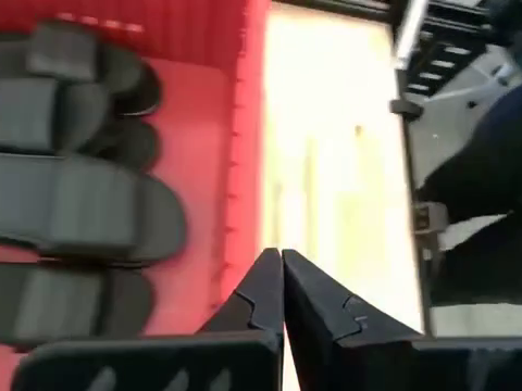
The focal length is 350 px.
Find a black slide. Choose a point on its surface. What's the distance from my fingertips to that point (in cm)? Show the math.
Where the fingertips would meet: pixel (281, 260), depth ~ 11.0 cm
Black slide: pixel (65, 205), depth ~ 38.5 cm
Ahead = object depth - fingertip depth = 38.5 - 11.0 = 27.5 cm
Right of the fingertips ~ -21.1 cm
Down from the fingertips ~ -1.2 cm
Straight-line distance = sqrt(ahead**2 + right**2 + down**2) = sqrt(27.5**2 + (-21.1)**2 + (-1.2)**2) = 34.7 cm
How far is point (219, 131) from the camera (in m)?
0.54
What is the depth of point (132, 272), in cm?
42.6
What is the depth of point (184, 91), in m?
0.55
